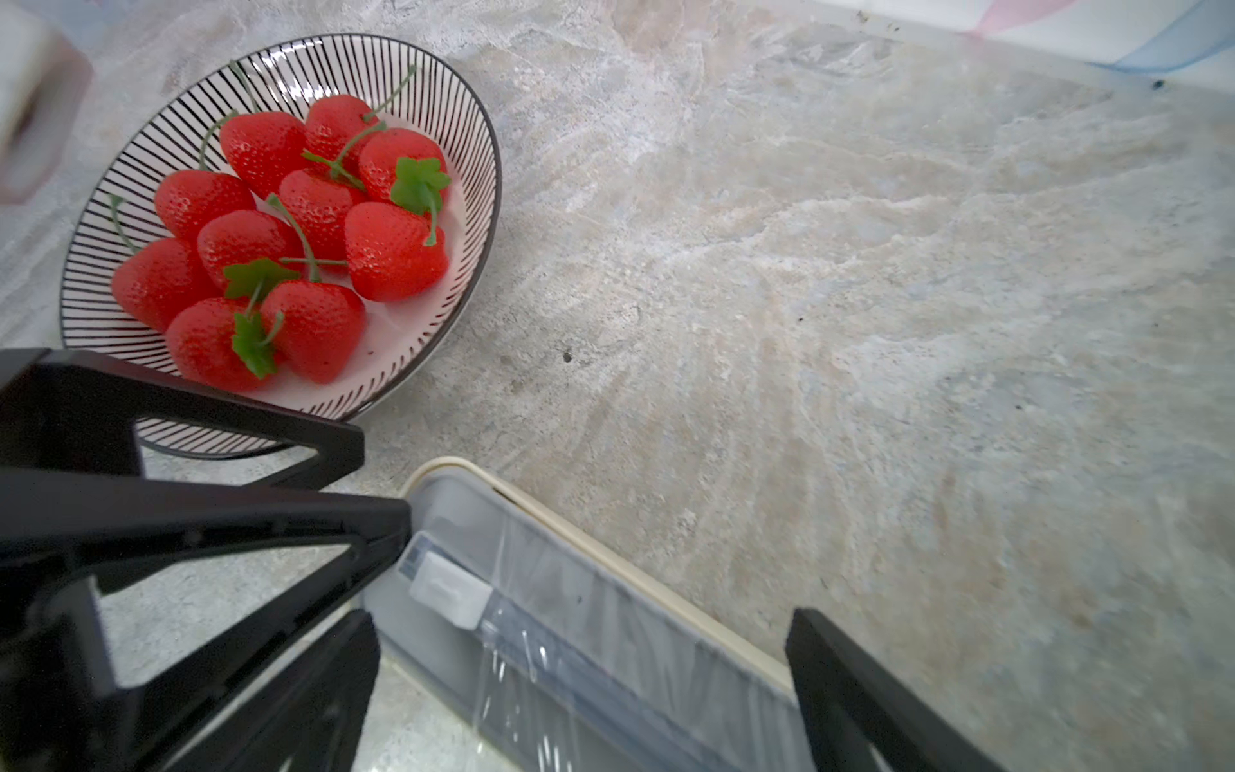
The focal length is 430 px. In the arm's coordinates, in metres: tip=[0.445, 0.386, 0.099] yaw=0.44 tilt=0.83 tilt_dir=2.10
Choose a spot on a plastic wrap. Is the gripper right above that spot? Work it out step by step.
Plastic wrap: pixel (585, 673)
Where the gripper would land: (613, 602)
Offset right in the image ≈ -0.004 m
Offset up in the image ≈ -0.011 m
Image right, in the arm's axes = (cos(yaw), sin(yaw)) = (cos(0.44), sin(0.44)) = (0.905, 0.426)
Image up, in the arm's axes = (-sin(yaw), cos(yaw)) = (-0.426, 0.905)
Move = offset right · image right + offset up · image up = -0.004 · (0.905, 0.426) + (-0.011) · (-0.426, 0.905) = (0.001, -0.012) m
Goal = tip + move = (0.445, 0.386) + (0.001, -0.012) = (0.446, 0.374) m
Distance to move = √(0.001² + (-0.012)²) = 0.012 m
Lined up (within 0.02 m)? 0.012 < 0.02, so yes
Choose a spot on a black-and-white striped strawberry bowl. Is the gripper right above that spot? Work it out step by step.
Black-and-white striped strawberry bowl: pixel (302, 71)
Where the gripper would land: (613, 602)
Offset right in the image ≈ -0.158 m
Offset up in the image ≈ 0.236 m
Image right, in the arm's axes = (cos(yaw), sin(yaw)) = (cos(0.44), sin(0.44)) = (0.905, 0.426)
Image up, in the arm's axes = (-sin(yaw), cos(yaw)) = (-0.426, 0.905)
Move = offset right · image right + offset up · image up = -0.158 · (0.905, 0.426) + 0.236 · (-0.426, 0.905) = (-0.244, 0.146) m
Goal = tip + move = (0.445, 0.386) + (-0.244, 0.146) = (0.201, 0.532) m
Distance to move = √((-0.244)² + 0.146²) = 0.284 m
Lined up (within 0.02 m)? 0.284 ≥ 0.02, so no
